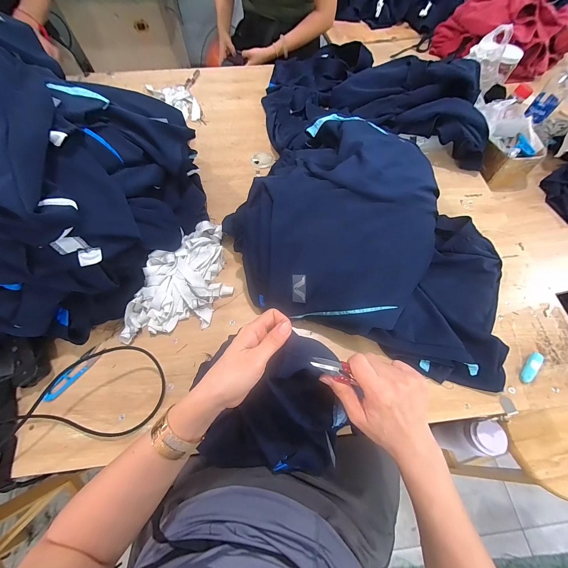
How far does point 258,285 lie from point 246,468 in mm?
305

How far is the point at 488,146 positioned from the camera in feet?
2.270

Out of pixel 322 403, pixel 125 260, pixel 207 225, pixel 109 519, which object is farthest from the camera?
pixel 207 225

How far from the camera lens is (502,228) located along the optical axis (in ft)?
2.048

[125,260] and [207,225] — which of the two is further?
[207,225]

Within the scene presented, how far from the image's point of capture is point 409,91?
0.673 m

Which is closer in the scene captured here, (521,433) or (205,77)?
(521,433)

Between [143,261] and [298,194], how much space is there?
33.5 centimetres

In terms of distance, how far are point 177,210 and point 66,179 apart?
0.209m

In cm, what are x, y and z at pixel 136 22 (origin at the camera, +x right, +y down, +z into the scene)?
(-81.3, -143.8, 141.2)

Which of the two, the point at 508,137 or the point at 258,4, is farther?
the point at 258,4

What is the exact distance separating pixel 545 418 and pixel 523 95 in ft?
2.730

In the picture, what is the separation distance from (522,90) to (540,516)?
150.9cm

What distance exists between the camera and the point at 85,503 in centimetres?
25.0

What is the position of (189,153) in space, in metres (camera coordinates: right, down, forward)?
(-0.221, -0.303, 0.597)

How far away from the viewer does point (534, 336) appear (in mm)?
518

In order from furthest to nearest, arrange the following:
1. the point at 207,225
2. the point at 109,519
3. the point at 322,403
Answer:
the point at 207,225, the point at 322,403, the point at 109,519

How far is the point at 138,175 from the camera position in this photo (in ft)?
1.576

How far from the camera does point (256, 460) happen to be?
0.396m

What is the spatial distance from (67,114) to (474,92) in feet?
2.801

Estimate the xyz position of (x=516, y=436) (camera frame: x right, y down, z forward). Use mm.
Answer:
(550, 361, 606)

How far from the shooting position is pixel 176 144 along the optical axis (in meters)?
0.546

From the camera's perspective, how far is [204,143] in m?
0.755
